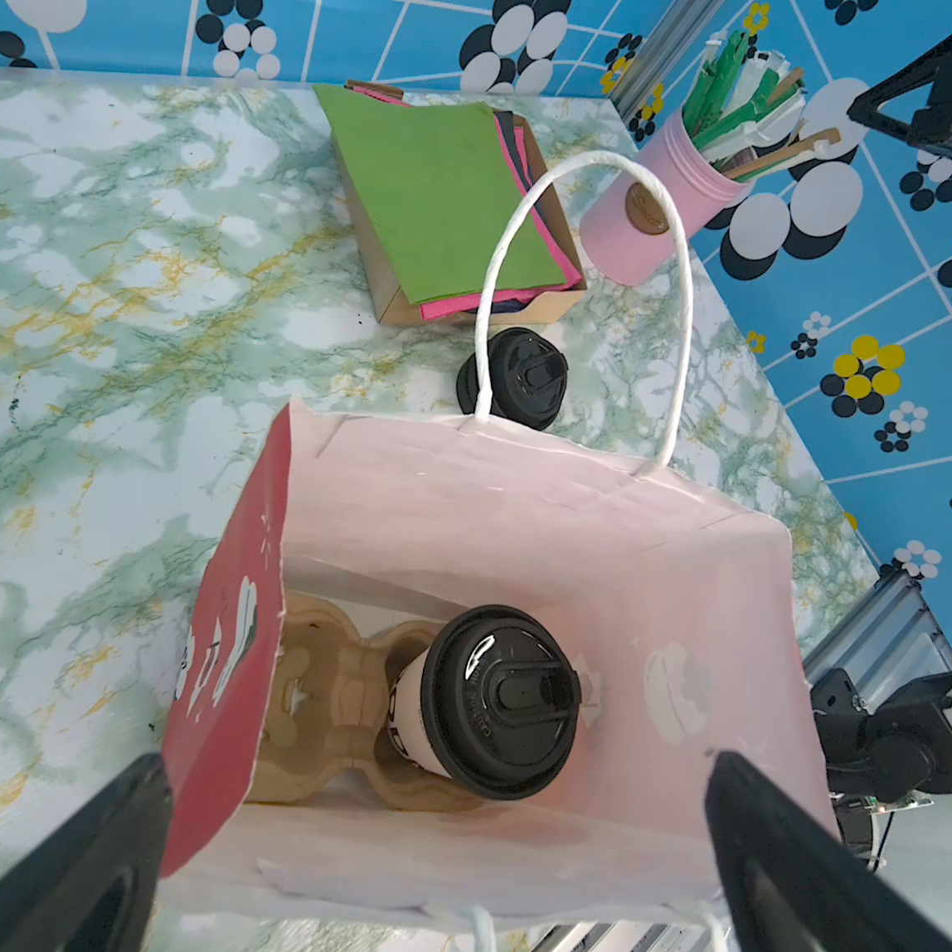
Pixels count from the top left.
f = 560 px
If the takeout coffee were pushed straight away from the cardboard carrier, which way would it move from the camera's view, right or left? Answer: right
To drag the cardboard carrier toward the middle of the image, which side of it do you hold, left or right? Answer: right
